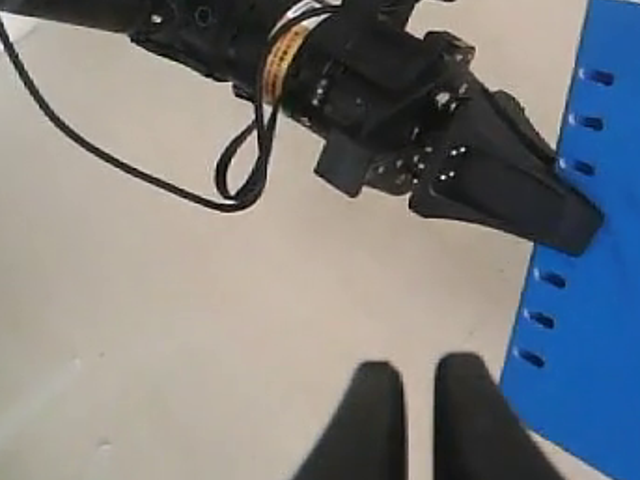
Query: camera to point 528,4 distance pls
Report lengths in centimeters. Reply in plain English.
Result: Point 528,4 is at a depth of 70 centimeters.
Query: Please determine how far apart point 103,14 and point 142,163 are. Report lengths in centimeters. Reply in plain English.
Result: The segment joining point 103,14 and point 142,163 has a length of 32 centimeters.
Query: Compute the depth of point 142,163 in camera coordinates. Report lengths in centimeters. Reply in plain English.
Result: The camera sees point 142,163 at a depth of 74 centimeters.
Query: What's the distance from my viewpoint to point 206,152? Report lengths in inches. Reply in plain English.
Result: Point 206,152 is at a depth of 29 inches.
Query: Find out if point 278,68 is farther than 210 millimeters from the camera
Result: yes
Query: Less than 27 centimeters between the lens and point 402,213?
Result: no
